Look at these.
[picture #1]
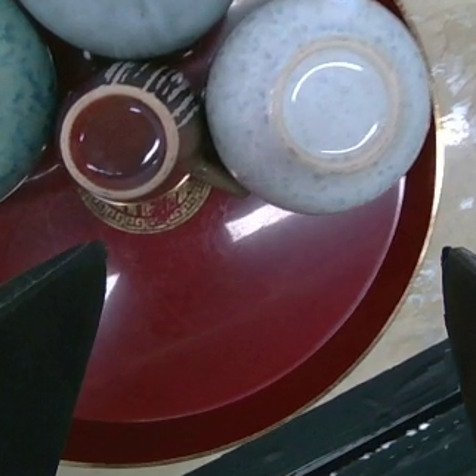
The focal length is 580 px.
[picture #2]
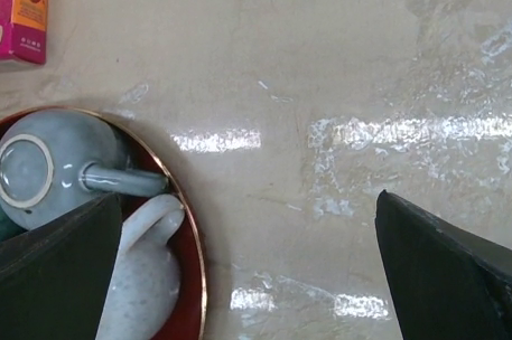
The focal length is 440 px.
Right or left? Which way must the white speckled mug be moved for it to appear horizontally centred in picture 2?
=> right
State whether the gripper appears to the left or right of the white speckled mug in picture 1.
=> left
